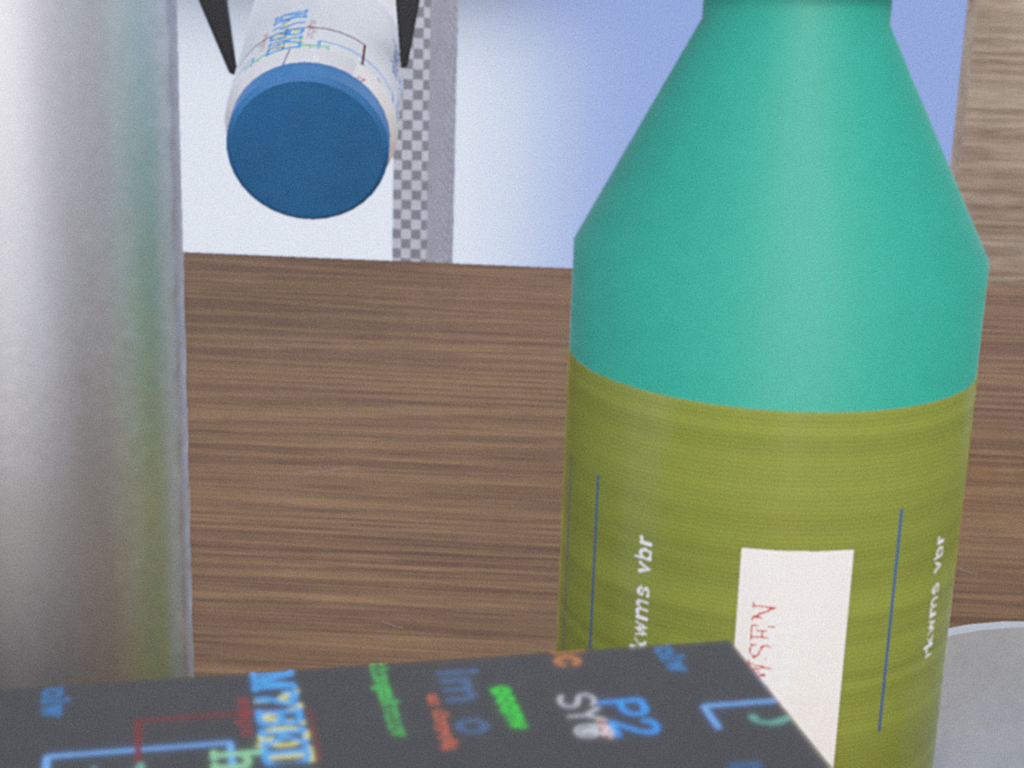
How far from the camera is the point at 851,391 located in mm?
216

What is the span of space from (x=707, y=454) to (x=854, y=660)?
0.036 meters

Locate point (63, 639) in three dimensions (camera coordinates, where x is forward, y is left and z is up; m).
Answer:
(0.194, 0.053, -0.030)

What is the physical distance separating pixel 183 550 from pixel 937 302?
0.103 m

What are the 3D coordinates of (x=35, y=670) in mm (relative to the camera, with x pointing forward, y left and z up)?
(194, 56, -34)

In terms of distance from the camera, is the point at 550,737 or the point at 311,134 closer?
the point at 550,737

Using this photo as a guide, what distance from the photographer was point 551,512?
45.0 centimetres

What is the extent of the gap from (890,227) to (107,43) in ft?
0.331

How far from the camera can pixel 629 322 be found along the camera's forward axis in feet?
0.732

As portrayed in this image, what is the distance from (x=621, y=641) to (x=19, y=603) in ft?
0.279

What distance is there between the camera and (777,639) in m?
0.225

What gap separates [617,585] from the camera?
0.233 m

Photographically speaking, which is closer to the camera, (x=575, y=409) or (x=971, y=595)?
(x=575, y=409)

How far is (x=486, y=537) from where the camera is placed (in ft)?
1.415

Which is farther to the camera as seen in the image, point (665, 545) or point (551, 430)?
point (551, 430)

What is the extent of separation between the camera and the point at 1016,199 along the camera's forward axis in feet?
8.447

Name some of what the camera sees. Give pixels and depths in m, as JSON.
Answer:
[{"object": "jar", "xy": [315, 104], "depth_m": 0.634}]

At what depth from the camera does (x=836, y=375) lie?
214mm
